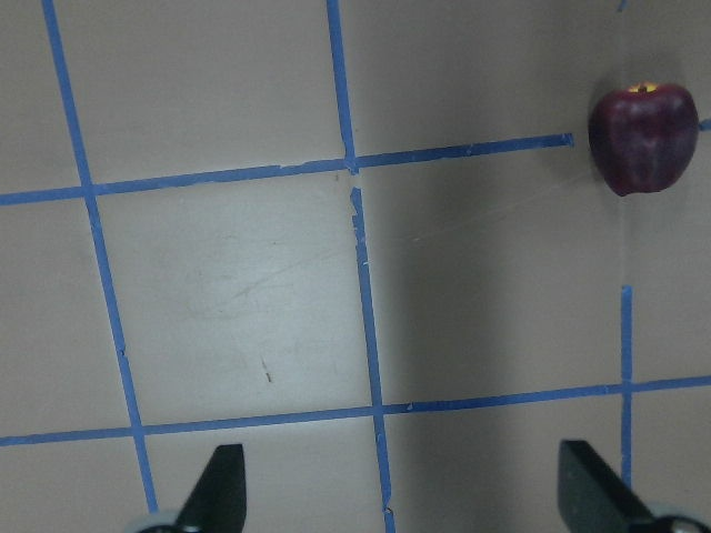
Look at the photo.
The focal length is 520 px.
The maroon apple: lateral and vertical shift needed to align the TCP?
Right by 19.8 cm, then up by 13.7 cm.
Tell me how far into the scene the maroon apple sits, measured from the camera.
38.4 cm.
